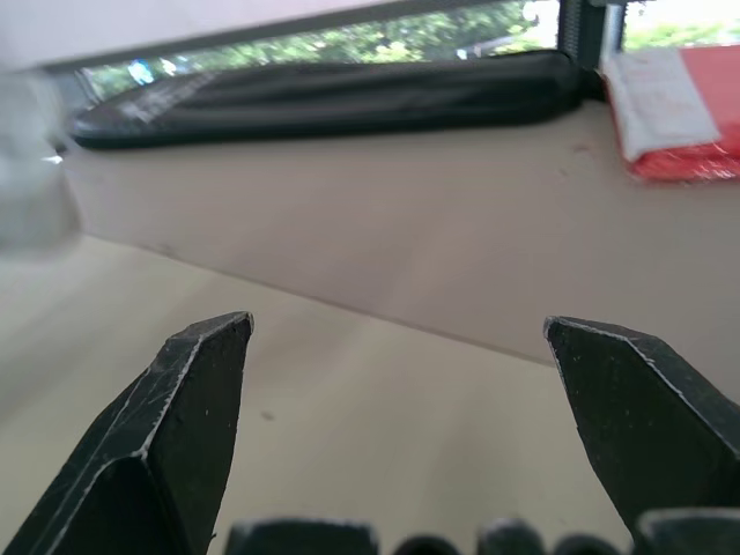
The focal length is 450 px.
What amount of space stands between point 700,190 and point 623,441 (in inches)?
11.54

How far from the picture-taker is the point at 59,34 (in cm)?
97.2

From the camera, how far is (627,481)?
7.5cm

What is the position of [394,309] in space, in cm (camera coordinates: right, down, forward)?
(1.1, 1.6, 25.8)

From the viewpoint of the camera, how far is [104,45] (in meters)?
0.95

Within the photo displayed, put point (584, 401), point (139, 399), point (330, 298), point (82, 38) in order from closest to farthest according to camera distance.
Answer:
1. point (139, 399)
2. point (584, 401)
3. point (330, 298)
4. point (82, 38)

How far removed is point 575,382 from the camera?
0.296 ft

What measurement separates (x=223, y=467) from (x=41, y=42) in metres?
1.32

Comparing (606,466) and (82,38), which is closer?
(606,466)

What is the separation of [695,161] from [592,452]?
0.961ft

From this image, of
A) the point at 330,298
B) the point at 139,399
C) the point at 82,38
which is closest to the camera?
the point at 139,399

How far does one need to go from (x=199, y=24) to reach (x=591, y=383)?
100.4 centimetres

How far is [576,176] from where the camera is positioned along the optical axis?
13.30 inches

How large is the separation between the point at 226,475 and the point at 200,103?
21.72 inches

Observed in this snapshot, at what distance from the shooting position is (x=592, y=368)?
84 millimetres

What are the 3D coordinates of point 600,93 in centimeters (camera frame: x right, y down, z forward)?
(20.7, -17.4, 41.1)

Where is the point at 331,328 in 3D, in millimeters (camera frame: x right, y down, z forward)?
(-25, 27, 254)

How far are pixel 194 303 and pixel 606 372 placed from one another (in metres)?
0.26

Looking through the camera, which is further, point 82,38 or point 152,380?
point 82,38

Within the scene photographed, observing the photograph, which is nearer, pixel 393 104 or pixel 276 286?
pixel 276 286

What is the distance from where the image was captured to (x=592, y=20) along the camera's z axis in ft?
2.14

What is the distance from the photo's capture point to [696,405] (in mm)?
62

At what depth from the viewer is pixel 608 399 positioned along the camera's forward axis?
7.9cm
